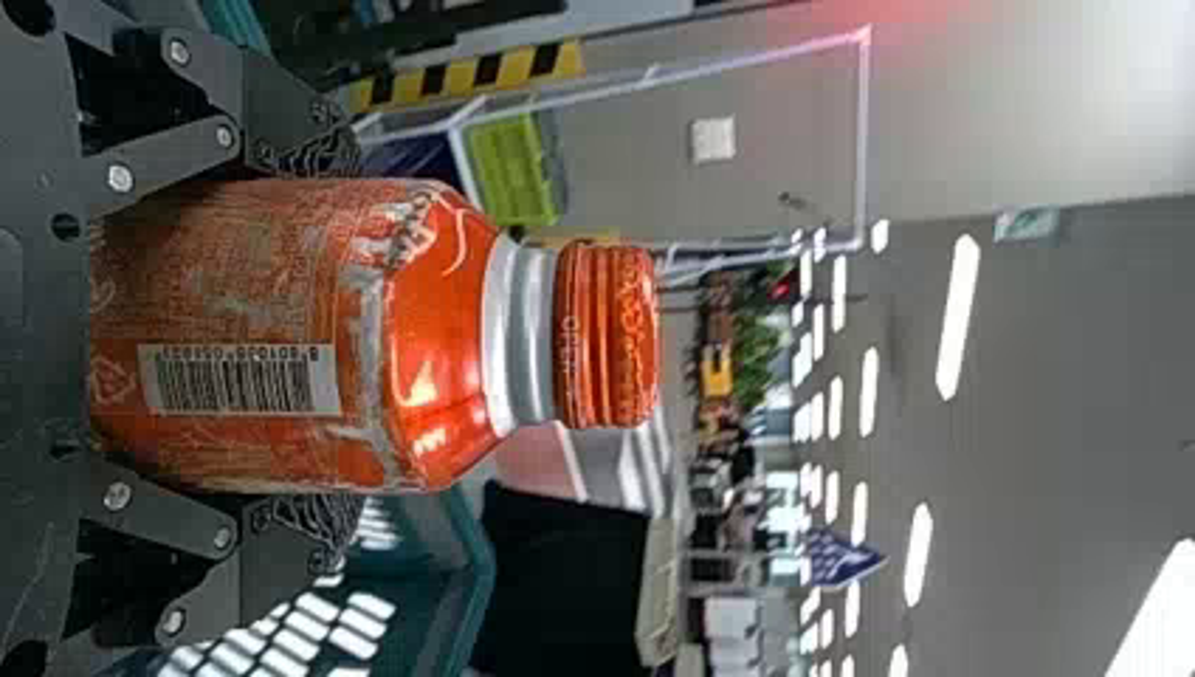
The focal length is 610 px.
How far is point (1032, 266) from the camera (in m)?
2.921
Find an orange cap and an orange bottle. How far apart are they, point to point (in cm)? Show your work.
Orange cap: at (607, 300), depth ≈ 12.5 cm
Orange bottle: at (336, 337), depth ≈ 10.9 cm
Offset across the image ≈ 4.9 cm
Depth offset = 12.5 - 10.9 = 1.6 cm
Distance = √(offset across the image² + depth offset²) = √(4.9² + 1.6²) = 5.2 cm
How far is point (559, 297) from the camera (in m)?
0.127
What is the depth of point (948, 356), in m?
3.724
